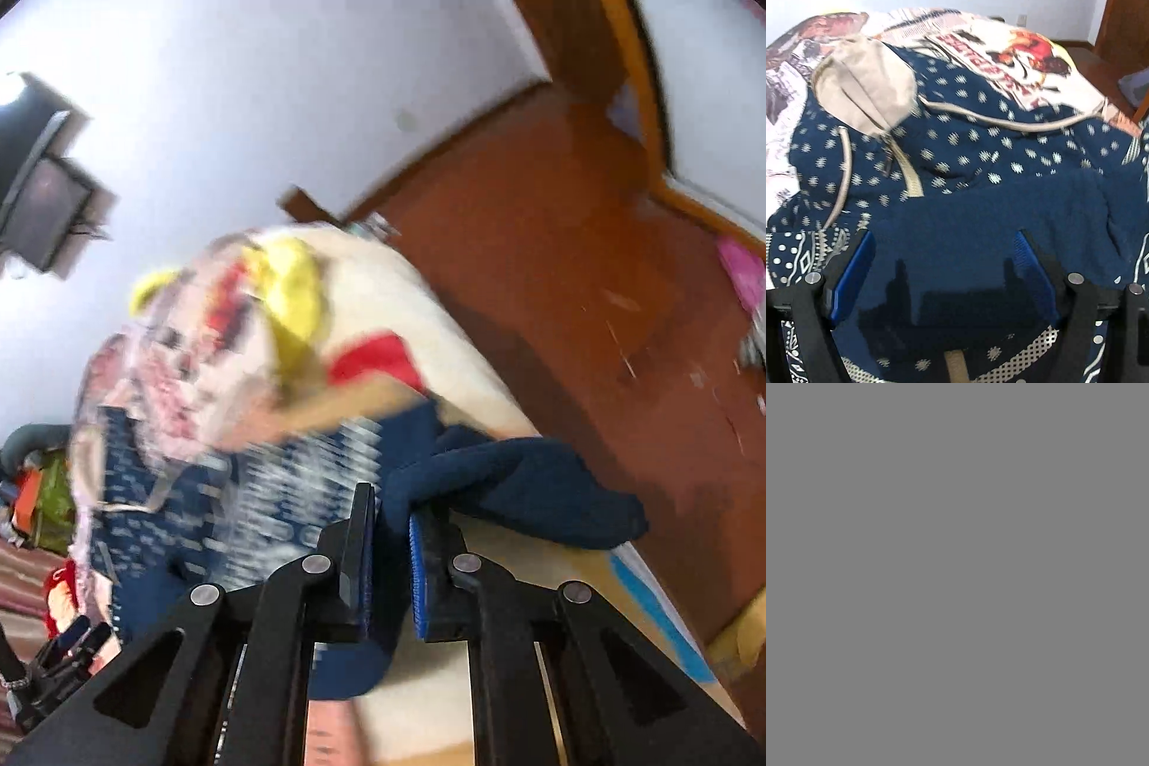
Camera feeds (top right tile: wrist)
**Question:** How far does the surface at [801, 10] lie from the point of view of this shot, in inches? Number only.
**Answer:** 27.3

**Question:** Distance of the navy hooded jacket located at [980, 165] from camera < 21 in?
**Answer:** Yes.

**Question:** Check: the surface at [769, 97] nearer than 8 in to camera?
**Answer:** No.

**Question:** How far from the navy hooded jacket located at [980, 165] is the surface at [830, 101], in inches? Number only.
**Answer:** 8.6

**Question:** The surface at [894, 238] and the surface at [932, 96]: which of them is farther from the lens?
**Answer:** surface at [932, 96]

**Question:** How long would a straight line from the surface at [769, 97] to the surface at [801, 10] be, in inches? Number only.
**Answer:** 38.3

